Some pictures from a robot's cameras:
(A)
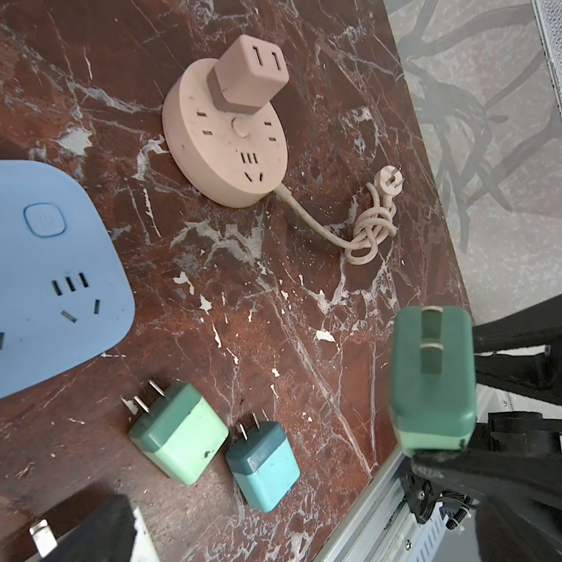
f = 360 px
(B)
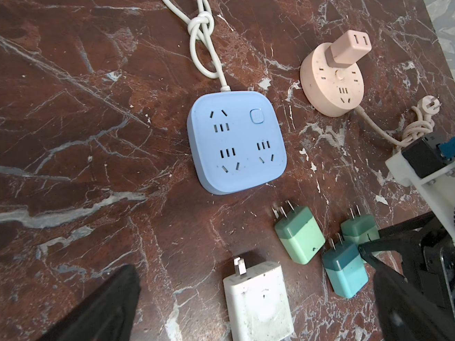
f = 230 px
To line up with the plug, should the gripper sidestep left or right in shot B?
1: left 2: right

2

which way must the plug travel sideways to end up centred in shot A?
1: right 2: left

1

